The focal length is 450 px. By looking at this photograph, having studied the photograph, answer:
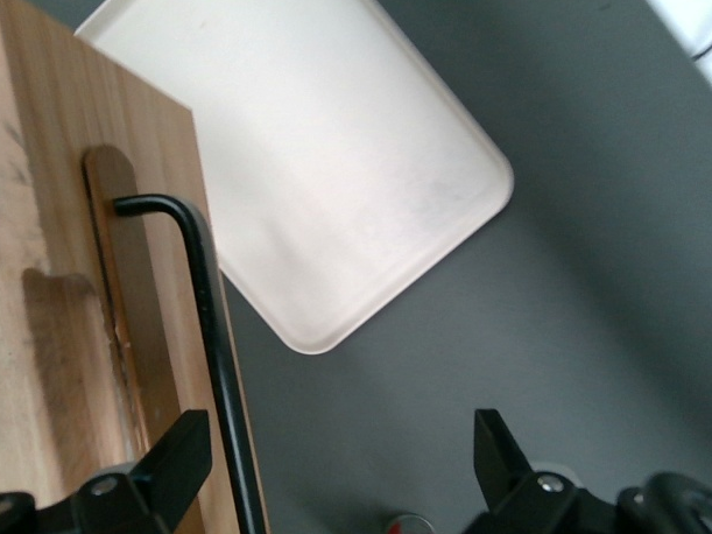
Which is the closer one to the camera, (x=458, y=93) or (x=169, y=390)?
(x=169, y=390)

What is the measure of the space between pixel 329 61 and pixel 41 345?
36.4 centimetres

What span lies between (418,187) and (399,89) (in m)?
0.093

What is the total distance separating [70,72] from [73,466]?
137 mm

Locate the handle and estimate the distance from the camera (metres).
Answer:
(214, 335), 0.176 metres

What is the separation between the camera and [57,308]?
0.474ft

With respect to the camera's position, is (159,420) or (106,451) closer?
(106,451)

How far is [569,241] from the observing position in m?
0.425

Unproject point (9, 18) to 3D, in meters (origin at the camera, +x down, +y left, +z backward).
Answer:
(-0.078, 0.108, -0.141)

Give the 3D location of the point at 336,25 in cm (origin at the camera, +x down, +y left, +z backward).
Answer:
(-22.6, 1.9, -41.6)

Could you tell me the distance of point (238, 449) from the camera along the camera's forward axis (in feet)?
0.564

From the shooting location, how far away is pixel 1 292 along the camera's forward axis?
135 mm

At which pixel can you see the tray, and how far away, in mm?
[325, 160], 431 mm

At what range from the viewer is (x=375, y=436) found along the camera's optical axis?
46.1 centimetres

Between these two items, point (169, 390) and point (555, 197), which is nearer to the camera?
point (169, 390)

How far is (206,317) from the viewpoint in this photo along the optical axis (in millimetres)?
177

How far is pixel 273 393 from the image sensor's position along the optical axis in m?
0.464

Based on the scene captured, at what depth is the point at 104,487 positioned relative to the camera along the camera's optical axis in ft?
0.317

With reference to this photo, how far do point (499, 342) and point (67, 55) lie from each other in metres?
0.401
